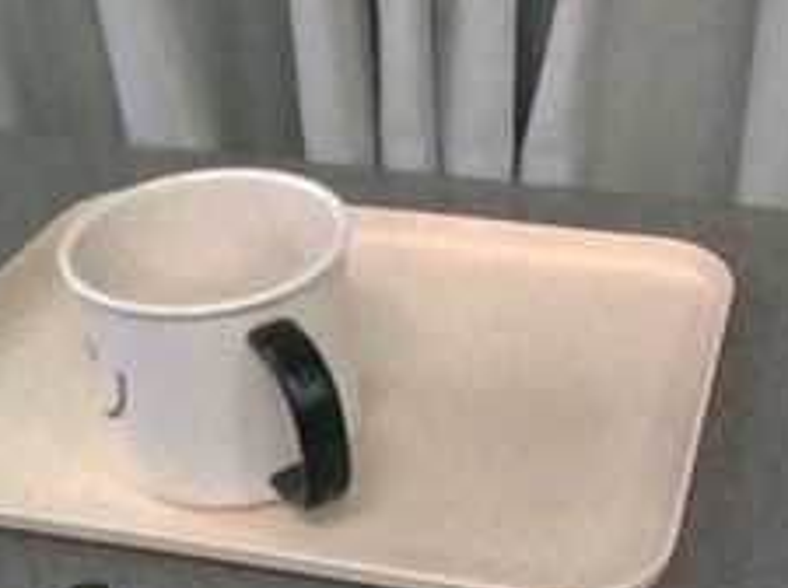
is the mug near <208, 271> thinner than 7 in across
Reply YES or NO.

YES.

